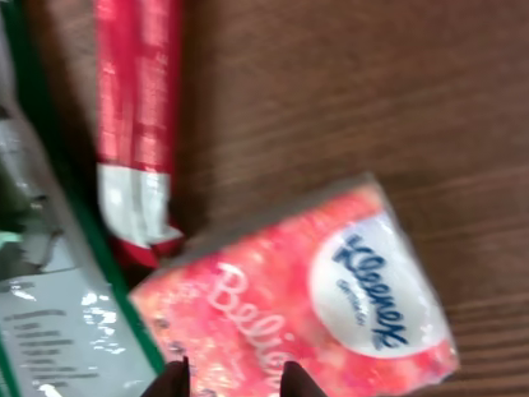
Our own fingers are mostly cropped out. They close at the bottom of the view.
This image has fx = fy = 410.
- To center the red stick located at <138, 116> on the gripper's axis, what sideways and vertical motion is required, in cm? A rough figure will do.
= 3 left, then 5 up
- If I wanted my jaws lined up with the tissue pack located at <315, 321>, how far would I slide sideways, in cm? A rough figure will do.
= 2 right
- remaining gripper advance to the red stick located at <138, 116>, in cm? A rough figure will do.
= 5
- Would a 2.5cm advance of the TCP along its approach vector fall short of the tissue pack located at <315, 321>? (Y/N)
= N.
